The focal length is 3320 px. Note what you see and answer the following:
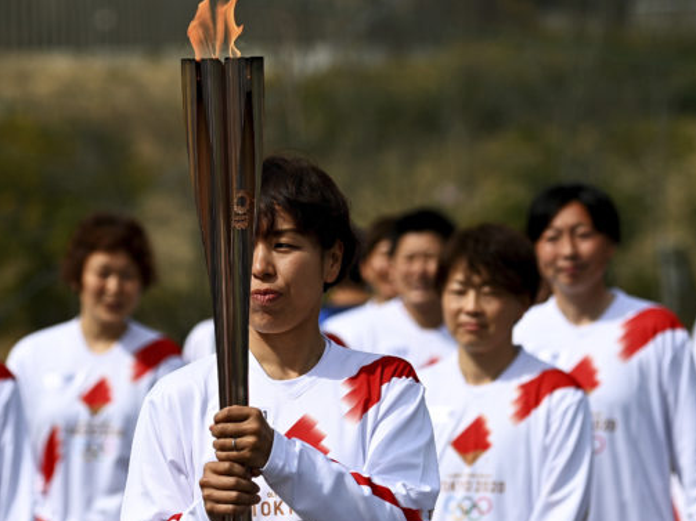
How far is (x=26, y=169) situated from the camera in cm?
1634

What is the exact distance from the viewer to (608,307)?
1004 centimetres

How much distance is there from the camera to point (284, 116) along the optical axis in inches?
816

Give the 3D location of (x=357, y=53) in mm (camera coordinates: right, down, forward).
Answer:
(70, -1493, 23903)

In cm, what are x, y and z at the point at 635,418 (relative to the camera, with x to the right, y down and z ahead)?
(84, 46, 964)

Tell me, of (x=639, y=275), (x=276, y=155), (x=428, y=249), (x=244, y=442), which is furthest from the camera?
(x=639, y=275)

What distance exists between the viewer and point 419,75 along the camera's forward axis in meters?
25.7

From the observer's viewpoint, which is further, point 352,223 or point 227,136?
point 352,223

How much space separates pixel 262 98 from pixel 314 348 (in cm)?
91

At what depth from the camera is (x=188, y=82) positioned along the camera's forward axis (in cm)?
528

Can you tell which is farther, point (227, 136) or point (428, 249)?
point (428, 249)

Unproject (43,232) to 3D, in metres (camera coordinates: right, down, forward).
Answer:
(-1.48, -0.13, 16.17)

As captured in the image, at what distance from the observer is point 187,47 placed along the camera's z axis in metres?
16.1

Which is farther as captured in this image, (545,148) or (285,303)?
(545,148)

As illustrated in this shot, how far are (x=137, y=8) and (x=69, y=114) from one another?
74cm

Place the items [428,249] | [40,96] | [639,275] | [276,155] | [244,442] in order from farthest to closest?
[639,275] > [40,96] > [428,249] > [276,155] > [244,442]

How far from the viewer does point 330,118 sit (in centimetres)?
2349

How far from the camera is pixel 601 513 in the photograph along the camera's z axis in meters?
9.66

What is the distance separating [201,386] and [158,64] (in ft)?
42.7

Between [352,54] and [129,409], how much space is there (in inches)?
514

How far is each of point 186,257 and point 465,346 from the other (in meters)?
9.77

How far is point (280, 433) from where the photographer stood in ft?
18.3

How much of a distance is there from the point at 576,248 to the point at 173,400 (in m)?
4.06
